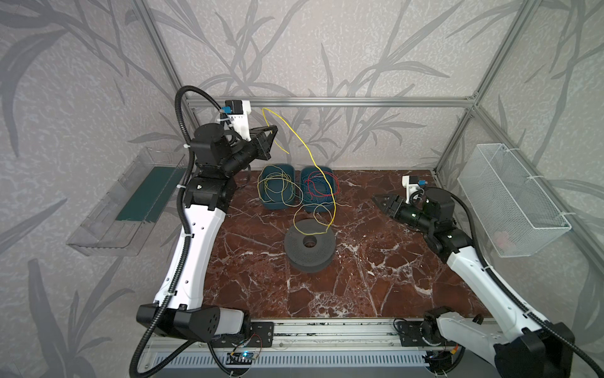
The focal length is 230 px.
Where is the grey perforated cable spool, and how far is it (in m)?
(310, 244), 0.959 m
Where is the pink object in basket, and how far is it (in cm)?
(503, 242), 73.7 cm
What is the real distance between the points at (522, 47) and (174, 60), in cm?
121.1
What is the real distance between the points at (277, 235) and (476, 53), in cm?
103.2
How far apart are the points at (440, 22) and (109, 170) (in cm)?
111.8
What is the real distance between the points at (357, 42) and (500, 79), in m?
0.551
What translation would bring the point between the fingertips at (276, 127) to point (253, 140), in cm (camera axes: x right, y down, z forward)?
-3.7, 5.1, -8.7
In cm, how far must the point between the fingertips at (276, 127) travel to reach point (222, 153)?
19.7
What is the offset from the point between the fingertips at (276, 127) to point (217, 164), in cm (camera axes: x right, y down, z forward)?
-8.9, 11.6, -15.7
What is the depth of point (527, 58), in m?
0.756
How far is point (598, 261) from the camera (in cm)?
54.3
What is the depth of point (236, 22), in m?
0.776
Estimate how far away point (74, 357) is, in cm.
54.9
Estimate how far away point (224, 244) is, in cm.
96.4
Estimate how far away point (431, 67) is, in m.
0.884
